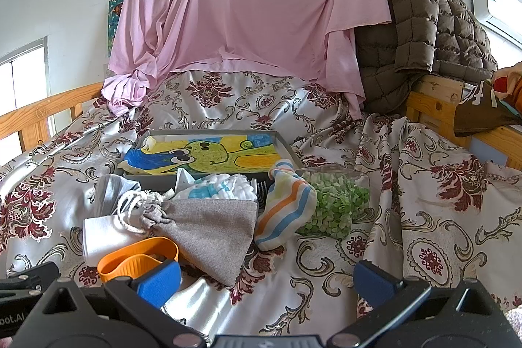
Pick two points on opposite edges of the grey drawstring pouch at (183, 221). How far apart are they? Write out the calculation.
True size ≈ 13.6 cm
Endpoints: (146, 206), (249, 247)
Size in pixels = √((249 - 146)² + (247 - 206)²) = 111 px
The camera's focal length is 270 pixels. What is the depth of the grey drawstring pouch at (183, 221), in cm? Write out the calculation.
Distance from the camera = focal length × true size / size in pixels = 270 × 13.6 / 111 = 33.1 cm
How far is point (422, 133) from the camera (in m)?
0.57
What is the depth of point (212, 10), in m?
0.97
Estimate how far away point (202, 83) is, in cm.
83.7
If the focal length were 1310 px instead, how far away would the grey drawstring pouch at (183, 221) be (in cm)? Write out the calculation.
Distance from the camera = focal length × true size / size in pixels = 1310 × 13.6 / 111 = 160.5 cm
